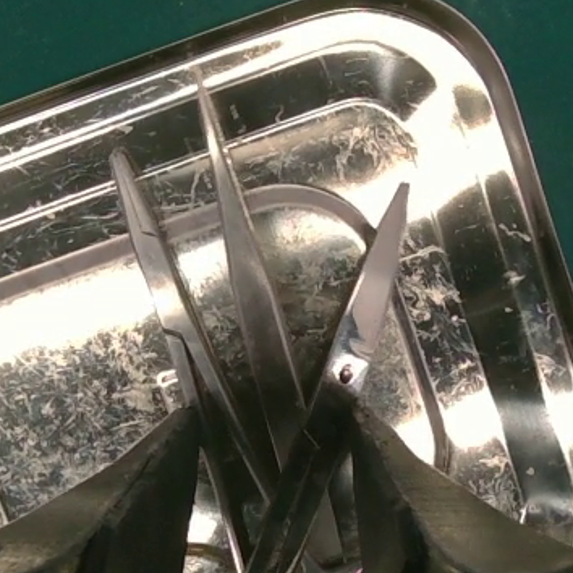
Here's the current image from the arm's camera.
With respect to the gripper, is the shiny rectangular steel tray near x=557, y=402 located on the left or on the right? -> right
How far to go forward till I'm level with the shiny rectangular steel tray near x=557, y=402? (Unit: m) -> around 0.006 meters
